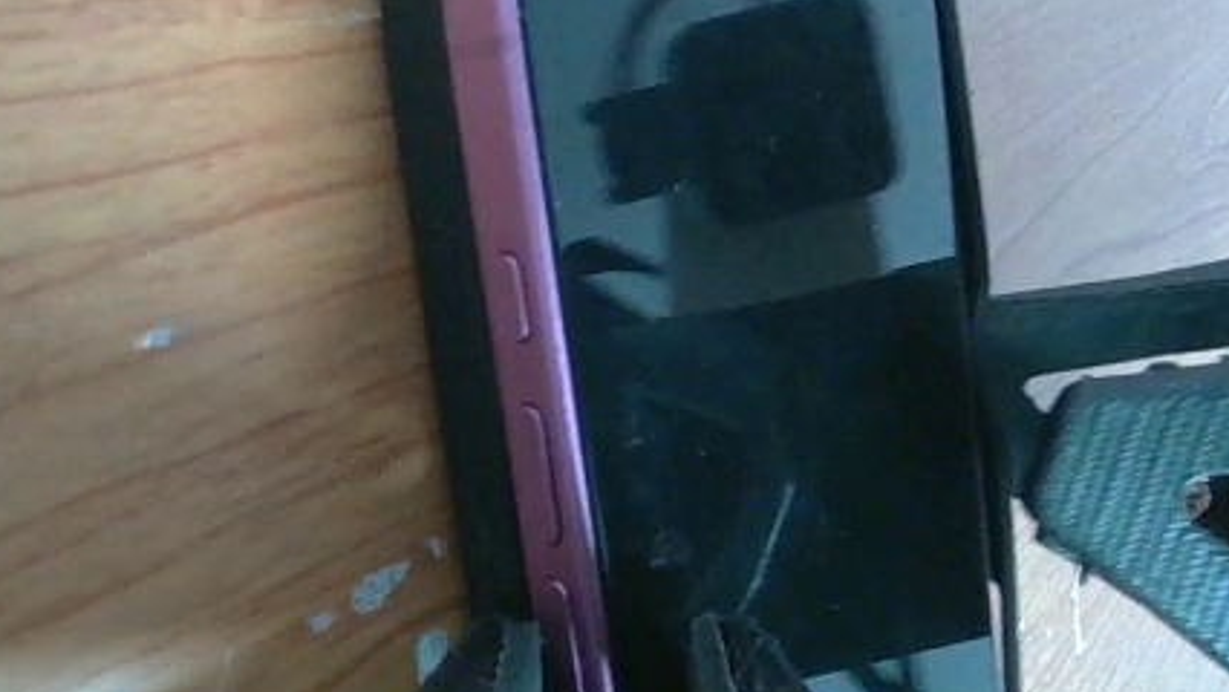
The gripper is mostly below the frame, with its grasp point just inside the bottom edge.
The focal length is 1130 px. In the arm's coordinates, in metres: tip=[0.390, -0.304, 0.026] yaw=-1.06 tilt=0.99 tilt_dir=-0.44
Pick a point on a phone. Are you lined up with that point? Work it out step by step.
Phone: at (682, 96)
Going straight down, the gripper lands at: (615, 687)
Offset right in the picture ~ 0.001 m
Offset up in the picture ~ 0.050 m
Picture right, in the arm's axes = (cos(yaw), sin(yaw)) = (cos(-1.06), sin(-1.06)) = (0.489, -0.872)
Picture up, in the arm's axes = (-sin(yaw), cos(yaw)) = (0.872, 0.489)
Move = offset right * picture right + offset up * picture up = 0.001 * (0.489, -0.872) + 0.050 * (0.872, 0.489) = (0.044, 0.024) m
Target = tip + move = (0.390, -0.304) + (0.044, 0.024) = (0.434, -0.280) m
Distance to move = sqrt(0.044**2 + 0.024**2) = 0.050 m
Lined up (within 0.02 m)? 0.050 >= 0.02, so no
